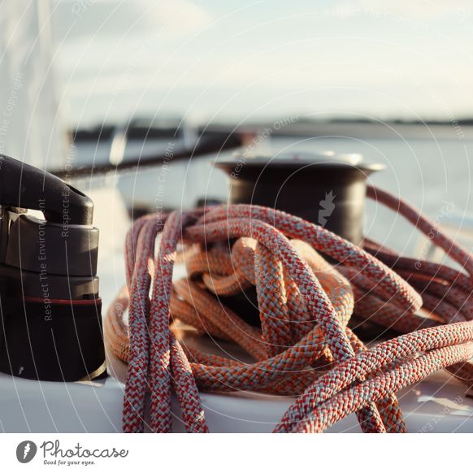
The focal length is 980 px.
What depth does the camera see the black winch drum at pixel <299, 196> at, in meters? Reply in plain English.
The distance from the camera to the black winch drum at pixel <299, 196> is 0.692 meters.
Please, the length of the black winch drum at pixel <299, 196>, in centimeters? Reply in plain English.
The true length of the black winch drum at pixel <299, 196>, not its pixel size, is 15.0 centimeters.
